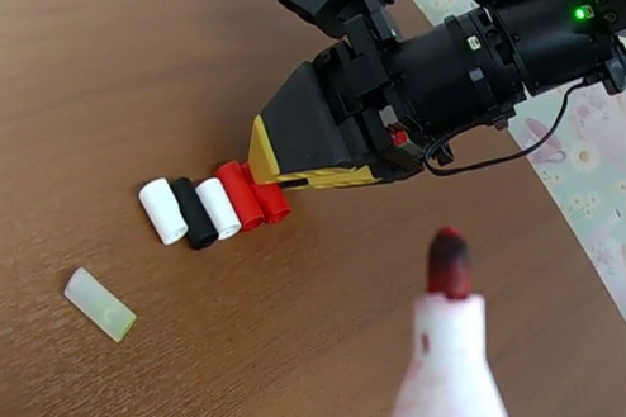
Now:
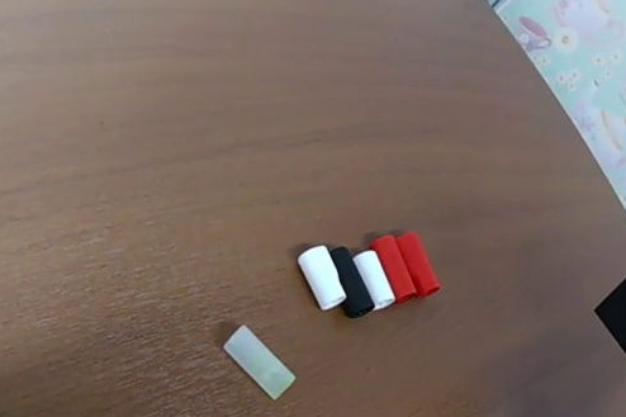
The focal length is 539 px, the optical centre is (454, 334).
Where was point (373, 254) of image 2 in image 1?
[216, 181]
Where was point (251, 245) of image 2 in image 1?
[93, 188]
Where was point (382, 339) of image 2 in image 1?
[231, 268]
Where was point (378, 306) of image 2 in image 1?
[223, 234]
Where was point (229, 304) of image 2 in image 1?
[71, 250]
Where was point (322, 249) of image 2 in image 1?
[161, 182]
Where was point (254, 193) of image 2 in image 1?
[97, 137]
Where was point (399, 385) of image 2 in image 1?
[251, 315]
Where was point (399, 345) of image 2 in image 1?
[249, 273]
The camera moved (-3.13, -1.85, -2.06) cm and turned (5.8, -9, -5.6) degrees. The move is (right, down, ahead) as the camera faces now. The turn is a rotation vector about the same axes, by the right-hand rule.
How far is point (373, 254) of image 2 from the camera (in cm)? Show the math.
Match in image 1: (216, 181)
Lens distortion: too large to triangulate
Estimated depth ≈ 29.9 cm
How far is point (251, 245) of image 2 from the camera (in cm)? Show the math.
Match in image 1: (93, 188)
Lens distortion: too large to triangulate
Estimated depth ≈ 26.7 cm
